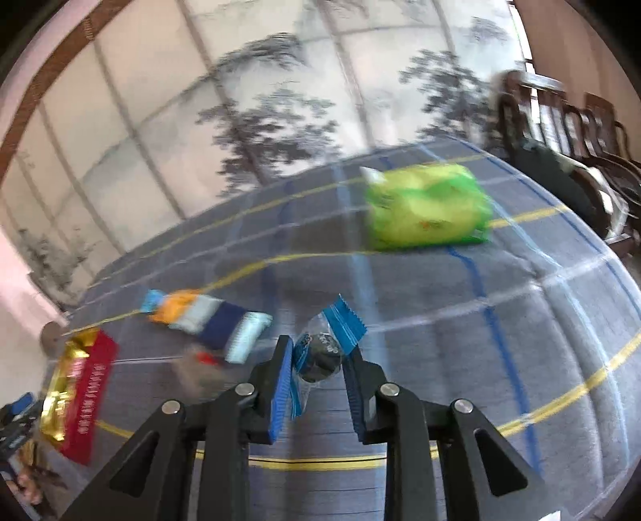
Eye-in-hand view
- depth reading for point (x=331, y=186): 0.436 metres.
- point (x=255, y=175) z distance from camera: 0.980 metres.
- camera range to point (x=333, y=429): 0.150 metres.
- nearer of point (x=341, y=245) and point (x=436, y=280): Point (x=436, y=280).
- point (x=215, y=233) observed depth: 0.459 metres.
